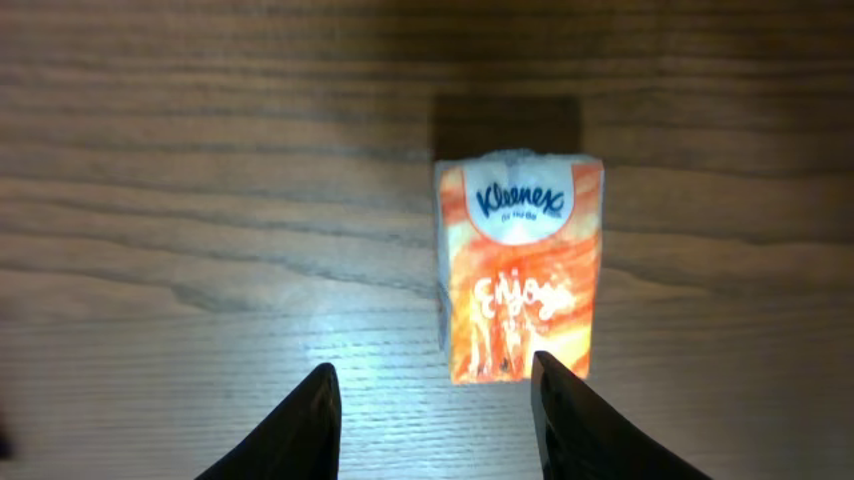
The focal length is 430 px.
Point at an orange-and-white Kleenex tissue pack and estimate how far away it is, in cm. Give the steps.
Position in the image: (521, 198)
Edge pixels: (519, 150), (524, 377)
Apparent size = √((524 − 519)² + (377 − 150)²) = 227 px
Physical size ≈ 7.3 cm
Depth = focal length × physical size ÷ apparent size = 430 × 7.3 ÷ 227 = 13.8 cm
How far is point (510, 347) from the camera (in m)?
0.140
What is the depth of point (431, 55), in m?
0.150
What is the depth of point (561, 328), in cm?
13.9
